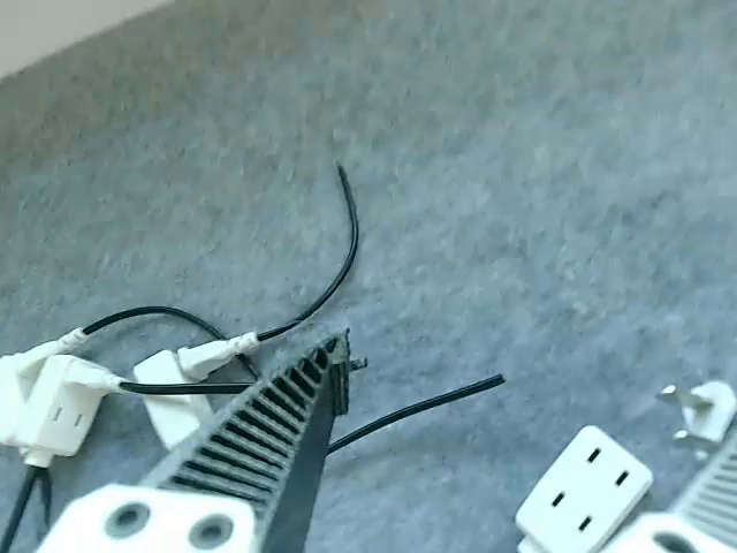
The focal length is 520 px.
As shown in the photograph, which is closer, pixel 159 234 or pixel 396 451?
pixel 396 451

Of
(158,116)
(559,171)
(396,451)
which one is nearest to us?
(396,451)

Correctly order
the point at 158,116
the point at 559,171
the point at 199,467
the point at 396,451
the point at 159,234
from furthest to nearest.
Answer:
the point at 158,116 → the point at 159,234 → the point at 559,171 → the point at 396,451 → the point at 199,467

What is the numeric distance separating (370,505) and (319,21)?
0.296 m

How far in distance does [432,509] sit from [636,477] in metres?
0.083

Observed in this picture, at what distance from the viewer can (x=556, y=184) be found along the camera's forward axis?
0.862ft

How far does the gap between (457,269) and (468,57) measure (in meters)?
0.131

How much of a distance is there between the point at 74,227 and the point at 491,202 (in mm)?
272

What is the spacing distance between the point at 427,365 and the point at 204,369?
112 mm

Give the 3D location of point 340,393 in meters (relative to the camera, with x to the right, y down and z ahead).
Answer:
(-0.006, 0.027, 0.122)

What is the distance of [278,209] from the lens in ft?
1.008

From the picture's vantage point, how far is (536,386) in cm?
23.3

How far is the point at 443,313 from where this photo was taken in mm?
257

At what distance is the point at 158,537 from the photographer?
0.233ft

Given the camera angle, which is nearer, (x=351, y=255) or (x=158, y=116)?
(x=351, y=255)

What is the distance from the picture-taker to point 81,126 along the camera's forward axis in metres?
0.381

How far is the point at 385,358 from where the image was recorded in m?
0.257

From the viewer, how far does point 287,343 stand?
27.5 centimetres

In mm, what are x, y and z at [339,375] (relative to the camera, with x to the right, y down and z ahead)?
(-6, 23, 121)

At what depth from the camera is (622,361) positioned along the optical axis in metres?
0.227

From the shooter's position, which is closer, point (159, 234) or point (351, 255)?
point (351, 255)

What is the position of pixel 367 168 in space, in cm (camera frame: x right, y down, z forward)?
(0.1, -6.3, 29.9)

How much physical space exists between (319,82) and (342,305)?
0.150m
